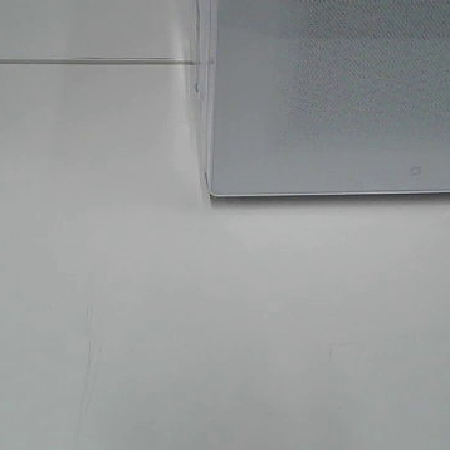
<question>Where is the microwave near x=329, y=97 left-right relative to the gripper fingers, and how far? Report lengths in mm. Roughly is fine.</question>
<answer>83 millimetres to the right.</answer>
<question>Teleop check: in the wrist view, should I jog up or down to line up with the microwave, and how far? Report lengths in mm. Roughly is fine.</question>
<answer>31 millimetres up.</answer>
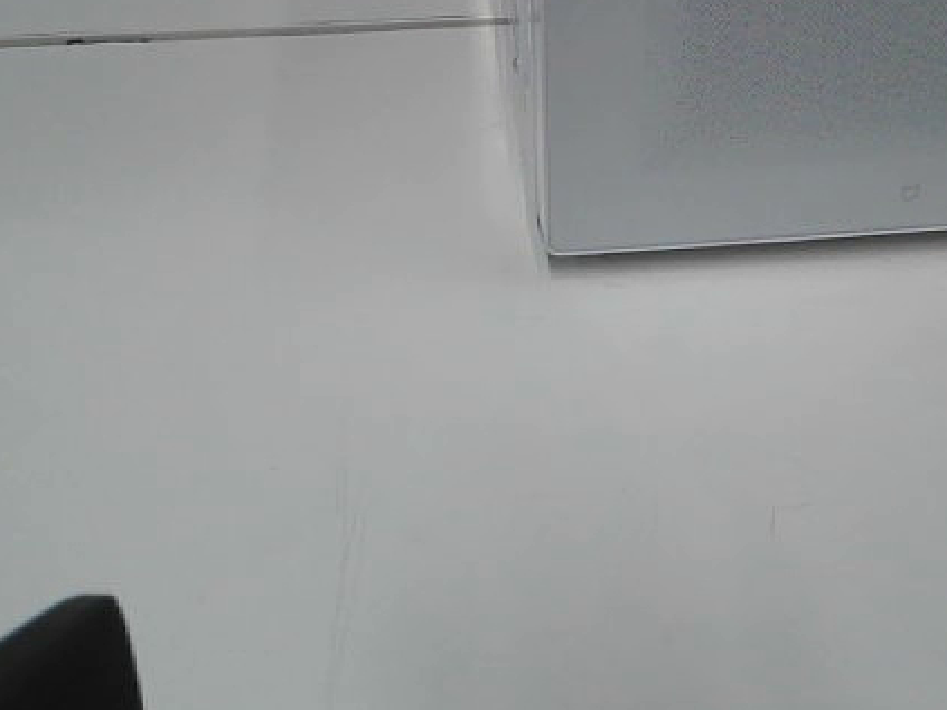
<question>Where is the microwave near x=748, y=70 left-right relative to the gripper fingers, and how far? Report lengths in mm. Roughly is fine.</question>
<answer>73 millimetres to the right.</answer>
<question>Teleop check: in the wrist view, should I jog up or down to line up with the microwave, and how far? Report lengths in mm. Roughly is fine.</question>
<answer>33 millimetres up.</answer>
